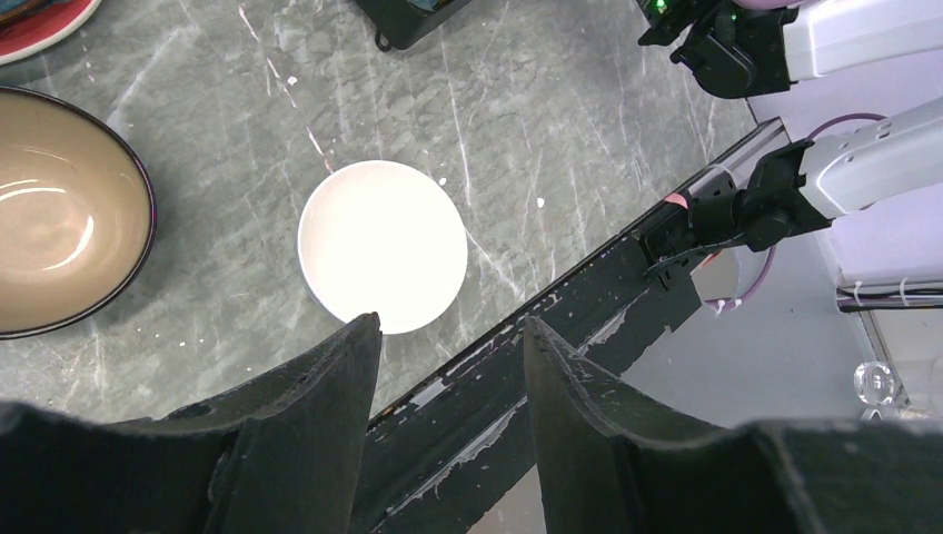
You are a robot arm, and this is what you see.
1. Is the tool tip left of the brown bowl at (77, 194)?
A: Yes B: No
B: No
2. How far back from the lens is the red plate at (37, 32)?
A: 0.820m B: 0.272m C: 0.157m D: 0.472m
B: 0.272m
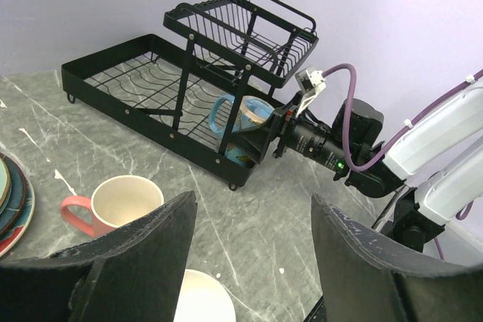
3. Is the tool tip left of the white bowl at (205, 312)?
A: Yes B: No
B: No
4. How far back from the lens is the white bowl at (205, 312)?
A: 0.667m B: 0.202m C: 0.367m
C: 0.367m
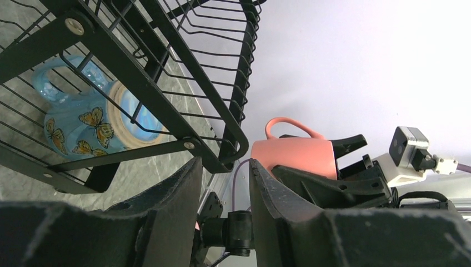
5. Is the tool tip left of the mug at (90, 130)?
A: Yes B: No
B: No
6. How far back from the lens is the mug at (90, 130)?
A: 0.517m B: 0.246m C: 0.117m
B: 0.246m
